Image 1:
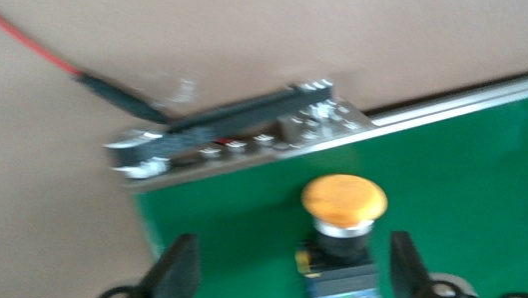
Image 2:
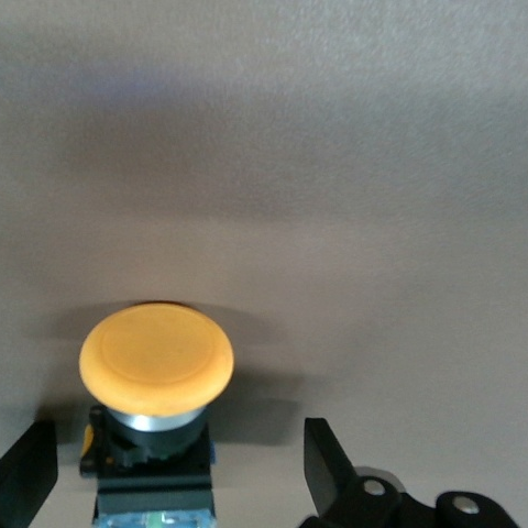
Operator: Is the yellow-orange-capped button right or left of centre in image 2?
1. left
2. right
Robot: 1
